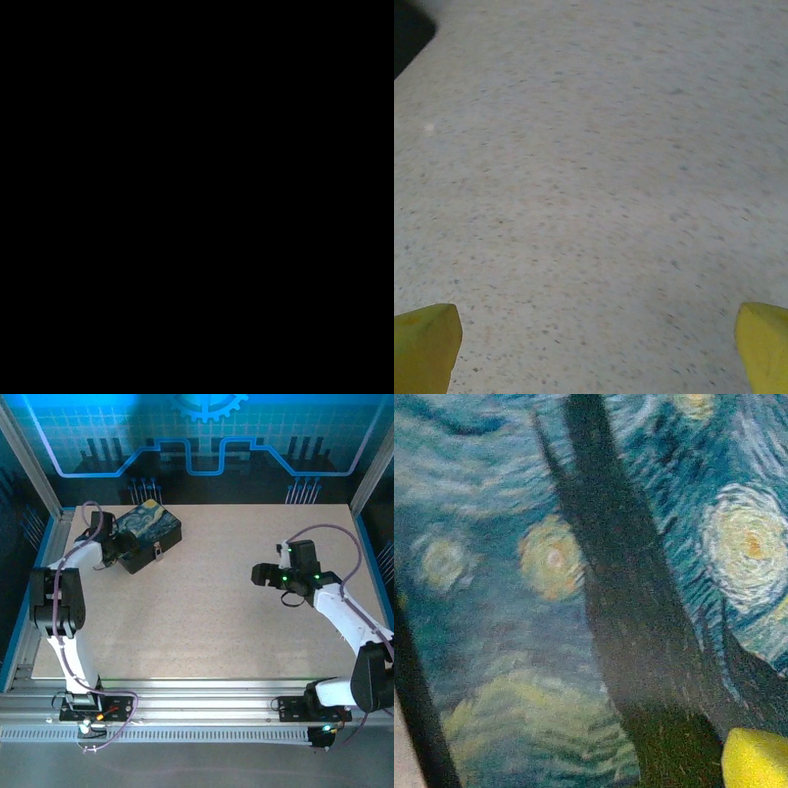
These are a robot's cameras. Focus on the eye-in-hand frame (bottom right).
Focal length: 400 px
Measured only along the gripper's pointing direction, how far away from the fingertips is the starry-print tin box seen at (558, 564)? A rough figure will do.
10 cm
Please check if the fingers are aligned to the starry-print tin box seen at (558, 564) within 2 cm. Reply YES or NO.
YES
